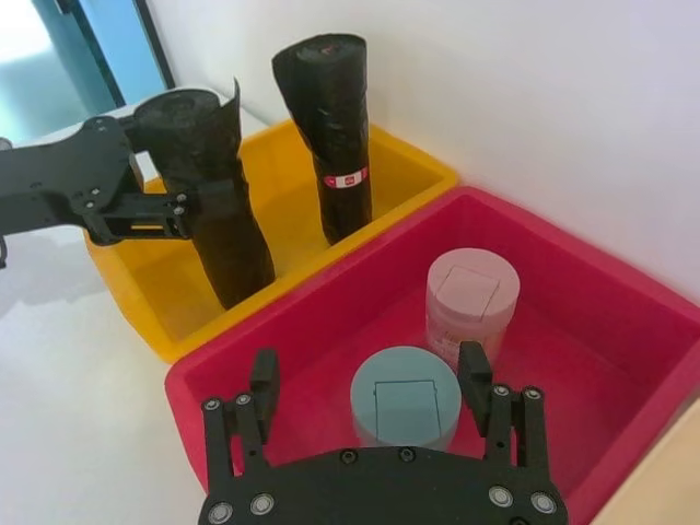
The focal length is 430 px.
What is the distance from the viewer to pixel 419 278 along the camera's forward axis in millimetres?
329

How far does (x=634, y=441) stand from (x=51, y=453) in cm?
33.7

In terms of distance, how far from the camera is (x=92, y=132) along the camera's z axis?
24.2cm

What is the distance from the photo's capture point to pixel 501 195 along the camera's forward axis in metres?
0.306

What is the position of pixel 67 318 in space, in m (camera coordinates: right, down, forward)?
(-0.234, 0.046, 0.350)

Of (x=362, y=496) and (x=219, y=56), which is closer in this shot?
(x=362, y=496)

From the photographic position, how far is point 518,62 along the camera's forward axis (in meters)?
0.246

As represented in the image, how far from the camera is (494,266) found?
0.778 feet

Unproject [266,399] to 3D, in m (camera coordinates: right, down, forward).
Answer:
(-0.030, 0.048, 0.149)

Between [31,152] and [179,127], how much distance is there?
0.086 metres

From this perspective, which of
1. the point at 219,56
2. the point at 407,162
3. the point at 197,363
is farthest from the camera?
the point at 219,56

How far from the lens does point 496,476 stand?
0.341 ft

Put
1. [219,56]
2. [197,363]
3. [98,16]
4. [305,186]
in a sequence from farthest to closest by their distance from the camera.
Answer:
[98,16]
[219,56]
[305,186]
[197,363]

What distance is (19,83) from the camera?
1457 millimetres

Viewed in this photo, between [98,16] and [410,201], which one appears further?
[98,16]

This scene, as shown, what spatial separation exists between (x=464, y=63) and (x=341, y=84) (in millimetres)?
82

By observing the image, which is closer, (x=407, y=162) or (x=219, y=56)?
(x=407, y=162)

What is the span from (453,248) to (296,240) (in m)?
0.142

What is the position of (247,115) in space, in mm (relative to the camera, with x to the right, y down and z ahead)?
(-135, -191, 555)

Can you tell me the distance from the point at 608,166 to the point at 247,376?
23.9cm

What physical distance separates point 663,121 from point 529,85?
0.240 feet

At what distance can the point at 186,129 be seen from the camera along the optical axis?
0.216m

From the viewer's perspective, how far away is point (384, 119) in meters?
0.368
